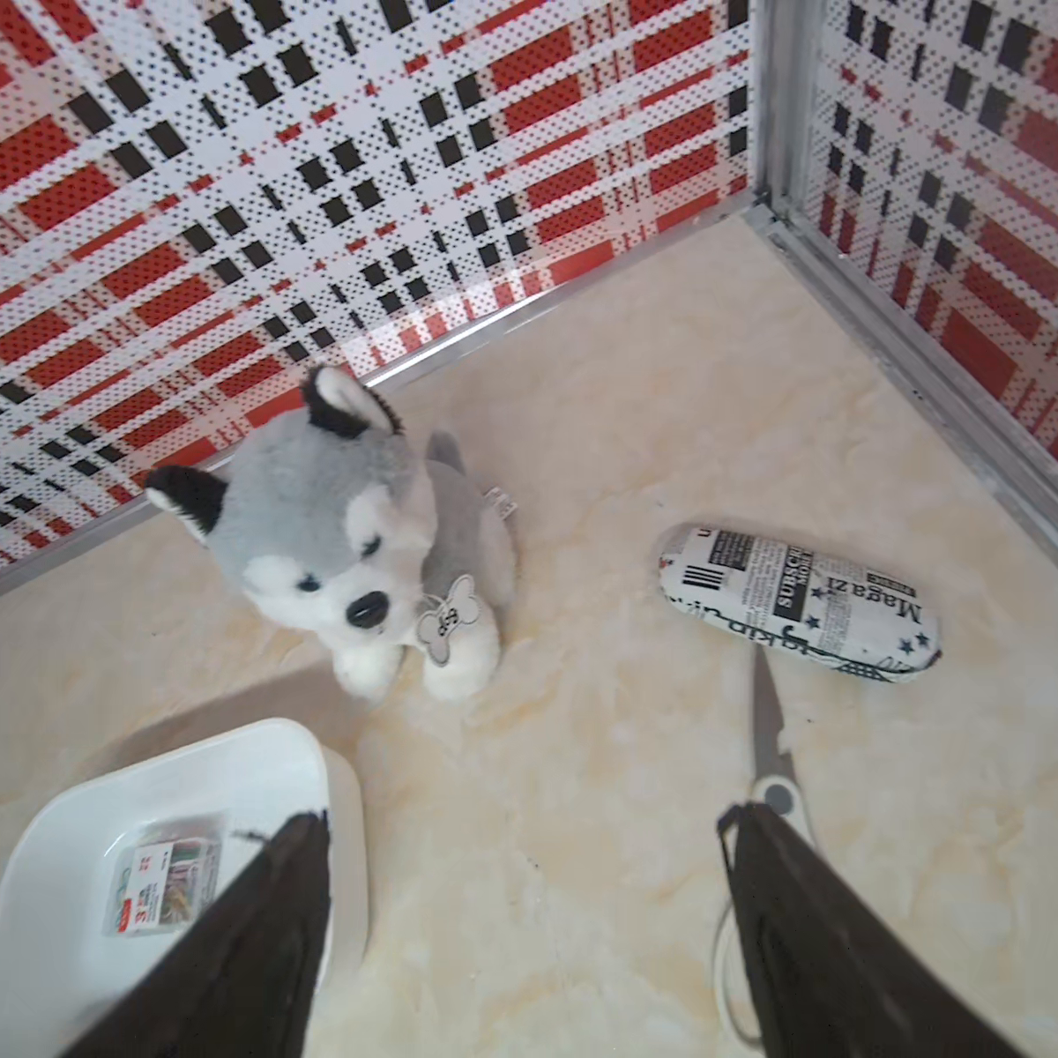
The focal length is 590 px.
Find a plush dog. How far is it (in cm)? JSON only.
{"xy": [355, 534], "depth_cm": 28.2}
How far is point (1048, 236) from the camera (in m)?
0.371
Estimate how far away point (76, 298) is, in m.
0.503
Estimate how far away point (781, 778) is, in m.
0.343
